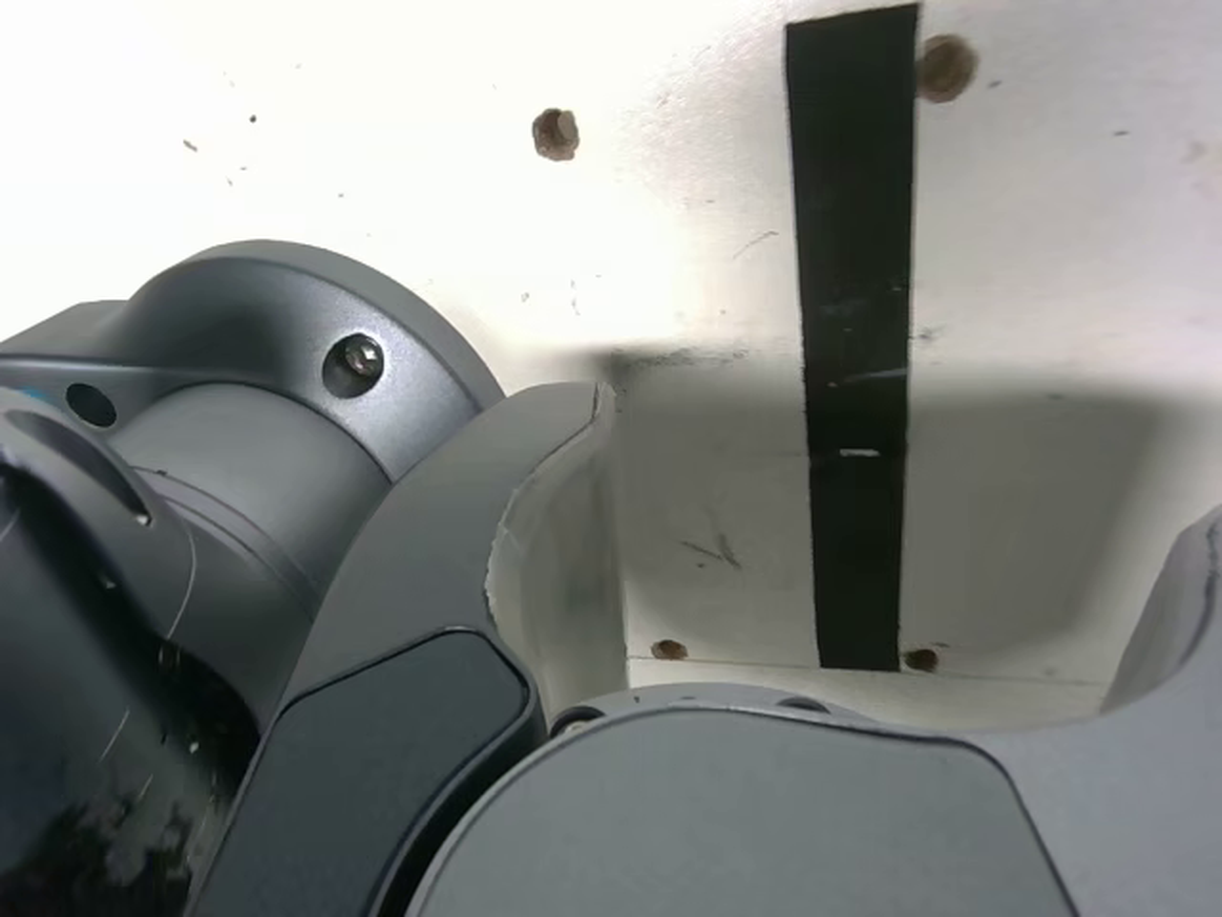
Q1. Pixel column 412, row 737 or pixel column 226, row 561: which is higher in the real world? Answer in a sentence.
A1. It's pixel column 412, row 737.

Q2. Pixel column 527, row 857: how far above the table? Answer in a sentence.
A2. Its height is 11.3 centimeters.

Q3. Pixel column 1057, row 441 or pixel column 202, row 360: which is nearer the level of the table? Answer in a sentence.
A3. Pixel column 1057, row 441 is lower.

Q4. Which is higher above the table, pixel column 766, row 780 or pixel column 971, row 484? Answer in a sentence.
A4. It's pixel column 766, row 780.

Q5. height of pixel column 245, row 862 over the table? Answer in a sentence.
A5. Its height is 11.5 centimeters.

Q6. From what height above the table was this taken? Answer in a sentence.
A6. It's 13.7 centimeters up.

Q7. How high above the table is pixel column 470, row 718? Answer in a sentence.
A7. It's 10.1 centimeters up.

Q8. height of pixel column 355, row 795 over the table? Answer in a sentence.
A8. Its height is 10.9 centimeters.

